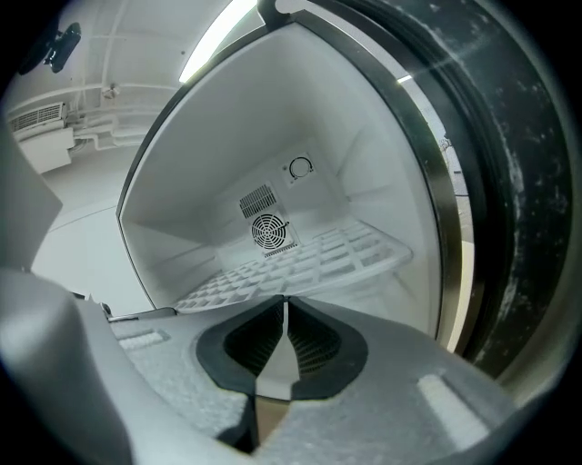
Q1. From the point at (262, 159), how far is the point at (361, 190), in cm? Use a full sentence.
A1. Going straight from the point at (262, 159) to the point at (361, 190) covers 21.0 cm.

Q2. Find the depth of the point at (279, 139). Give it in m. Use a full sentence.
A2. The depth of the point at (279, 139) is 0.217 m.

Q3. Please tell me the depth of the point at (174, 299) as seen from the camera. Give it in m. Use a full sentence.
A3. From the viewpoint of this photo, the point at (174, 299) is 0.212 m away.

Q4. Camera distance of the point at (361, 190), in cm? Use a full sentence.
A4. Looking through the camera, the point at (361, 190) is about 13.8 cm away.

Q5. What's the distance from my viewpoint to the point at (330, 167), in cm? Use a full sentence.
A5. From the lens, the point at (330, 167) is about 24.2 cm away.

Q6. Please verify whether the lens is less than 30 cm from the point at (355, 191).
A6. Yes

